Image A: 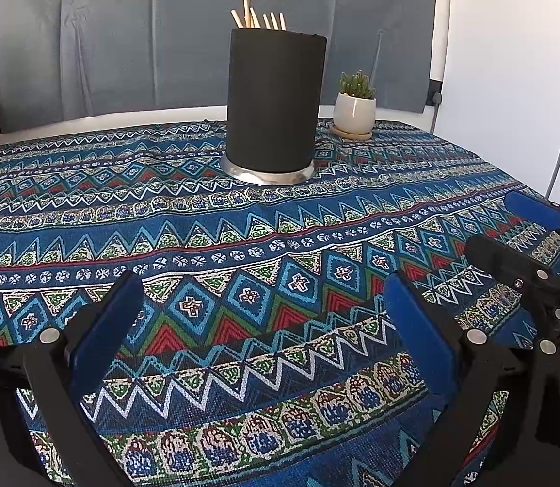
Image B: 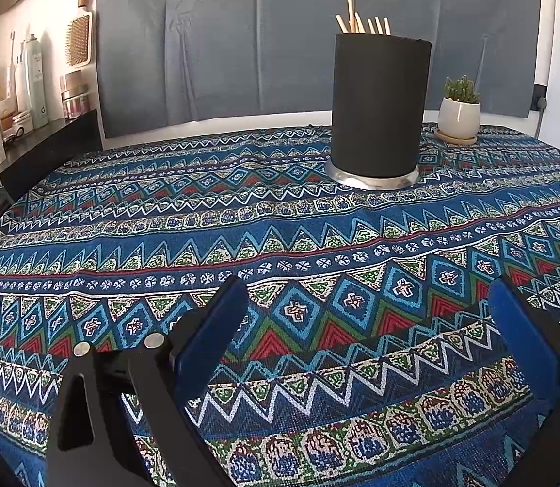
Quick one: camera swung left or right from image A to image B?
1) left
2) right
1)

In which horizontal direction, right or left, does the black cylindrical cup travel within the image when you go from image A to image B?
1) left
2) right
2)

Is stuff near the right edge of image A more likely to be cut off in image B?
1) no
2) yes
2)

